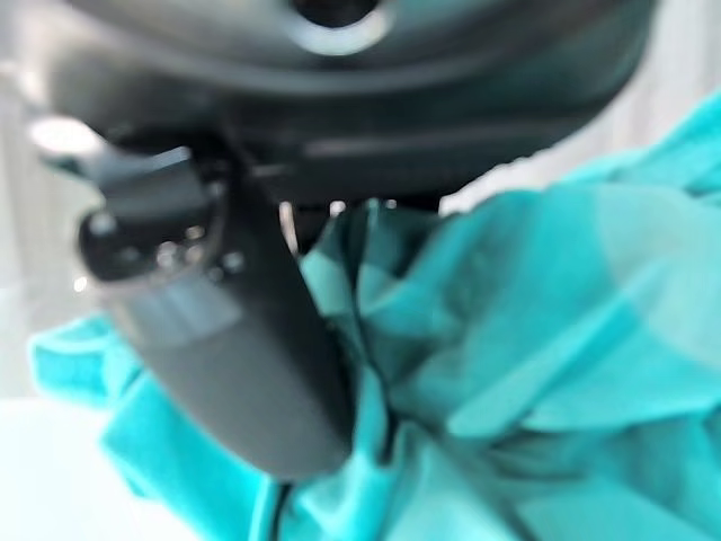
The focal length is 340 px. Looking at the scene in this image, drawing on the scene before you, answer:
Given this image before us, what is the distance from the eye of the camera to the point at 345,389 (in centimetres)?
8.1

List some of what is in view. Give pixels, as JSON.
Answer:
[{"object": "teal cloth", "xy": [507, 373]}]

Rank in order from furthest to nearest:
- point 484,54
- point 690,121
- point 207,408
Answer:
point 690,121 > point 207,408 > point 484,54

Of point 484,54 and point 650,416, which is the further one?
point 650,416

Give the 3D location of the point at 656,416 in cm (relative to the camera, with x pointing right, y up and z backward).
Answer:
(6.5, -2.9, -7.3)

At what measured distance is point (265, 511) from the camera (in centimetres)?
8.4

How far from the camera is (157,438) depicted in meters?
0.089

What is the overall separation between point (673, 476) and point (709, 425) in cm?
1.4

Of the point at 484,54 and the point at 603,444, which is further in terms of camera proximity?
the point at 603,444

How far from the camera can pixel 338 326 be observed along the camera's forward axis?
0.271ft

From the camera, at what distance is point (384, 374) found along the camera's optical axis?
3.35 inches

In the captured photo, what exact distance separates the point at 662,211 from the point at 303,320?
89 millimetres

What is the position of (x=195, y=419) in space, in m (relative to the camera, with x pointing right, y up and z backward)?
(-0.035, -0.029, -0.072)

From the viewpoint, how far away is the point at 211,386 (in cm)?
6.6

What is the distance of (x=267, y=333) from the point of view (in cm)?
6.3

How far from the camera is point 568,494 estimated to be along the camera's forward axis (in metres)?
0.074

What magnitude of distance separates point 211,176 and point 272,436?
5.3 centimetres
